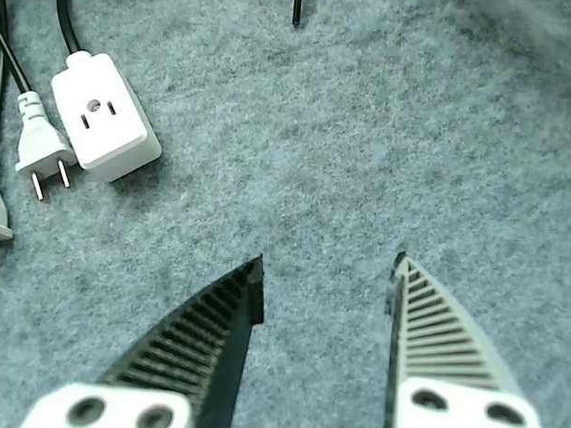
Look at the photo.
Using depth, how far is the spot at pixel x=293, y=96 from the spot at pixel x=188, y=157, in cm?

5.4

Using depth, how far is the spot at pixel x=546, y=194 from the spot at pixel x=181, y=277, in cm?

15.2

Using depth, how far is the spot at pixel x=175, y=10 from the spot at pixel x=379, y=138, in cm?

11.6

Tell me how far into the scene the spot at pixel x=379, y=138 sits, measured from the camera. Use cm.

18.0

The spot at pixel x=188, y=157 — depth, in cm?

18.4

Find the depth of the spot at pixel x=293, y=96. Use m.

0.187

